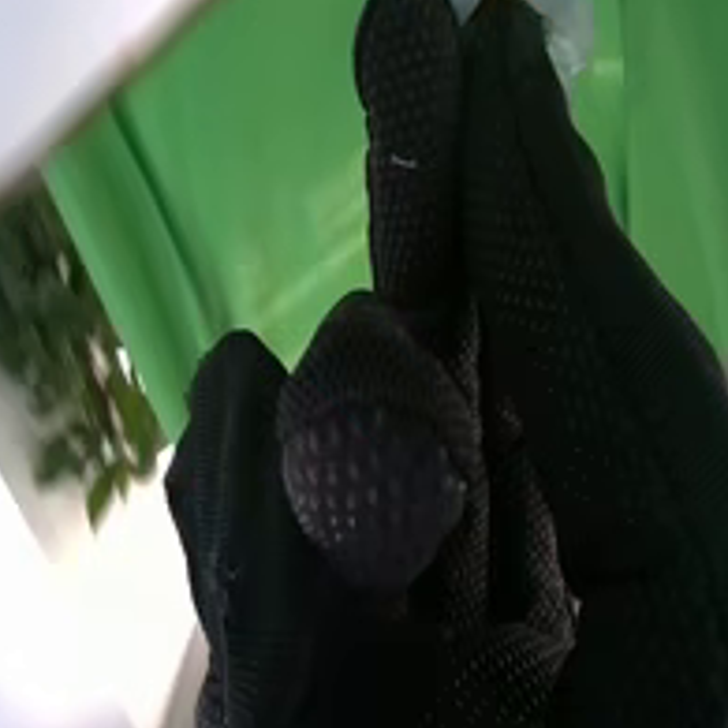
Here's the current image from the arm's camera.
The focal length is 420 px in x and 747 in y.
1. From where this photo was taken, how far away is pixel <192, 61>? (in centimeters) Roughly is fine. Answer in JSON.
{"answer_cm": 117}
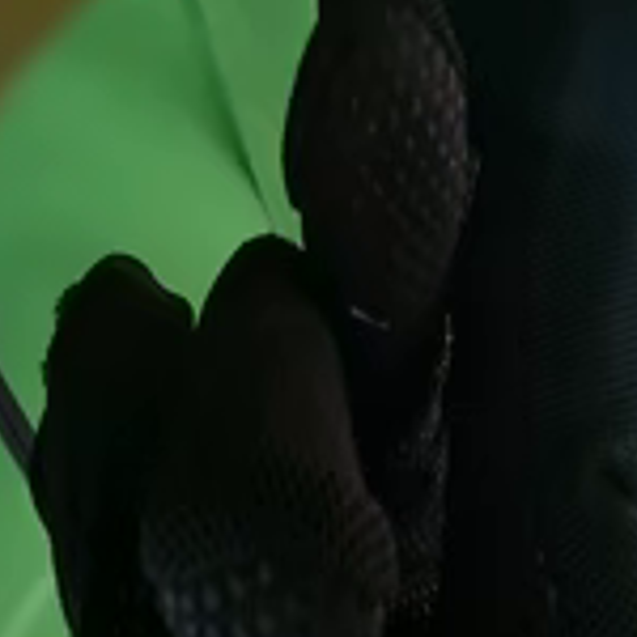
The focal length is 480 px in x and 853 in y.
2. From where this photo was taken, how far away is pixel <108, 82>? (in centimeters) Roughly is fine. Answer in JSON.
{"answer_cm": 109}
